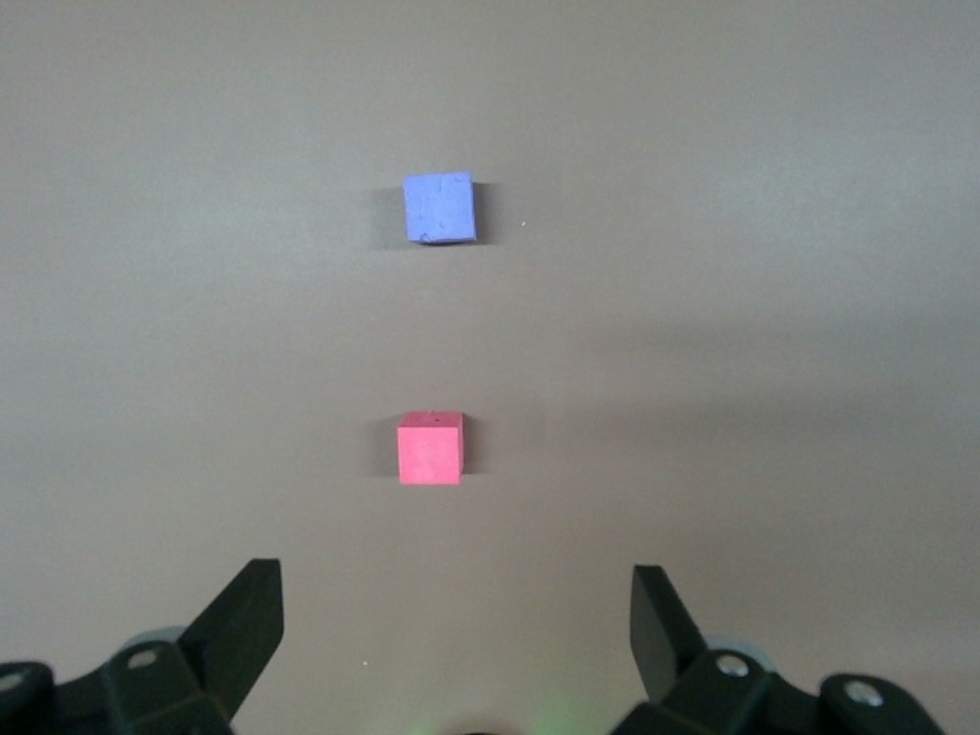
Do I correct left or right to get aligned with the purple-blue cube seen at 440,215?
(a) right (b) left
(b) left
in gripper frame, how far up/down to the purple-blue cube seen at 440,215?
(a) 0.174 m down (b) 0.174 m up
(b) 0.174 m up
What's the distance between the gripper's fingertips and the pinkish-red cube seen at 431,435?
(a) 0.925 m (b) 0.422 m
(b) 0.422 m
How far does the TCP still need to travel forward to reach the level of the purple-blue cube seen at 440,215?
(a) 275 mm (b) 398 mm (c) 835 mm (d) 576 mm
(b) 398 mm
